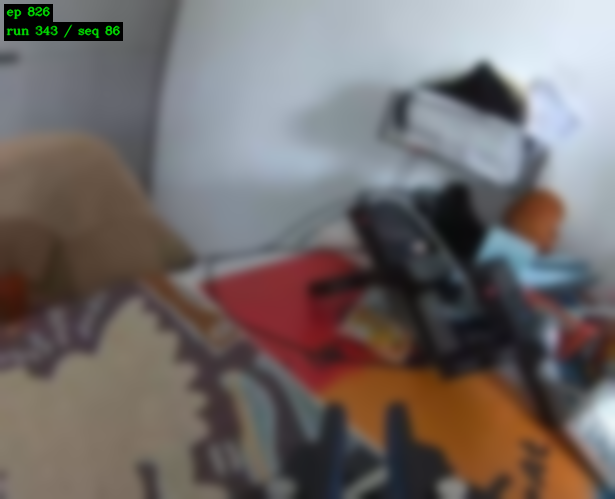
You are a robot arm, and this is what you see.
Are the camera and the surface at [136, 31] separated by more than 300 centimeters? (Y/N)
N

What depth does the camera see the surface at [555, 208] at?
That's 54.4 centimeters.

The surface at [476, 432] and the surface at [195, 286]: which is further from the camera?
The surface at [195, 286] sits farther back.

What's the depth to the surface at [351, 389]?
38.1 centimeters from the camera.

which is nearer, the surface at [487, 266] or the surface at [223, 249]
Pretty sure it's the surface at [487, 266].

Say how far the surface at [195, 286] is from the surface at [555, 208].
It comes to 56.7 centimeters.

